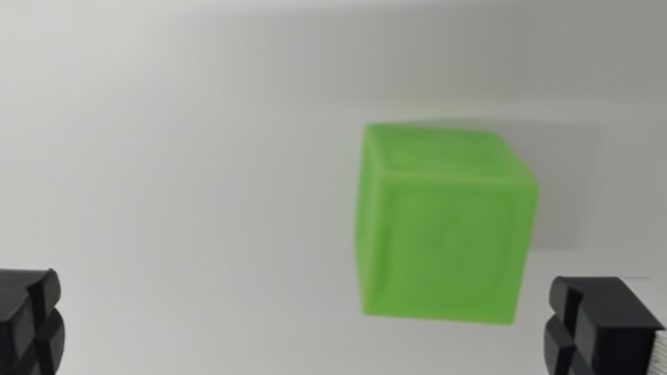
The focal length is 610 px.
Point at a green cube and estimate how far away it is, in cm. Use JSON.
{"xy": [446, 208], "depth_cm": 19.4}
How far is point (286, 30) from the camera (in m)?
0.233
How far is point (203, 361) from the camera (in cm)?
27.6
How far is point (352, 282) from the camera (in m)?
0.264
